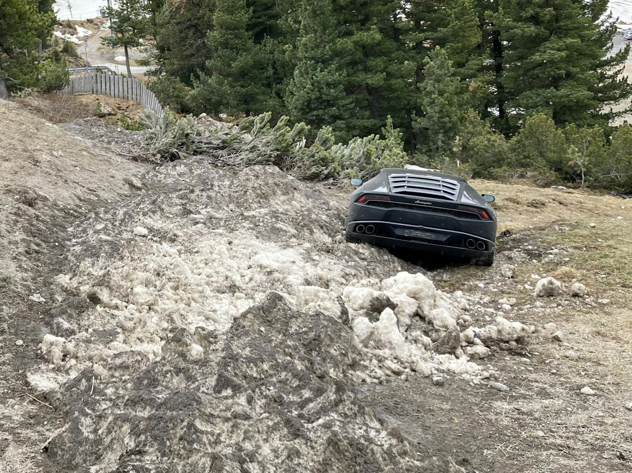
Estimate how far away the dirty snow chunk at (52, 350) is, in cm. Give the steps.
Endpoints: (52, 335), (52, 364)
Physical span ≈ 22.3 cm
Span in pixels = 364 - 335 = 29 px
Focal length ≈ 650 px
Distance from the camera = focal length · physical span / span in pixels = 650 · 22.3 / 29 = 499.8 cm
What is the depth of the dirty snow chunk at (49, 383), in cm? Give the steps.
Endpoints: (26, 379), (66, 380)
Physical span ≈ 28.0 cm
Span in pixels = √((66 - 26)² + (380 - 379)²) = 40 px
Distance from the camera = focal length · physical span / span in pixels = 650 · 28.0 / 40 = 455.0 cm
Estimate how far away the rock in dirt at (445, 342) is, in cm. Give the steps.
Endpoints: (434, 342), (460, 342)
Physical span ≈ 22.6 cm
Span in pixels = 460 - 434 = 26 px
Distance from the camera = focal length · physical span / span in pixels = 650 · 22.6 / 26 = 565.0 cm
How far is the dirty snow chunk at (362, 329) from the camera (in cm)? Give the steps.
Endpoints: (364, 316), (364, 346)
Physical span ≈ 25.5 cm
Span in pixels = 346 - 316 = 30 px
Distance from the camera = focal length · physical span / span in pixels = 650 · 25.5 / 30 = 552.5 cm
